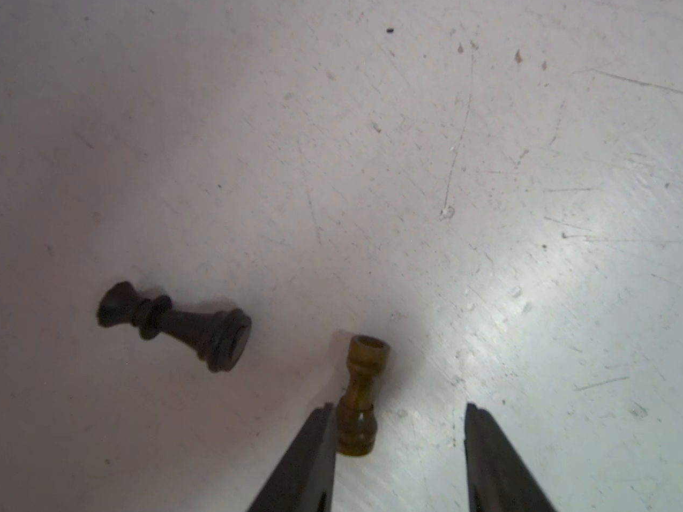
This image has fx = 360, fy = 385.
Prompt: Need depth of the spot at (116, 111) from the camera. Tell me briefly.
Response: Looks like 4.8 in.

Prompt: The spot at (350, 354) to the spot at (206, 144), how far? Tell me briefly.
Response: Straight line: 3.1 in.

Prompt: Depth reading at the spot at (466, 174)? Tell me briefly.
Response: Depth: 4.6 in.

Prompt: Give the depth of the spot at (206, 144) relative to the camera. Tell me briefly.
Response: It's roughly 4.8 in from the lens.

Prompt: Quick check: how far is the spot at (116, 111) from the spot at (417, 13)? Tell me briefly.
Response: The distance is about 4.0 in.

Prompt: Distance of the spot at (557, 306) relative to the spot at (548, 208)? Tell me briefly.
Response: roughly 1.3 in

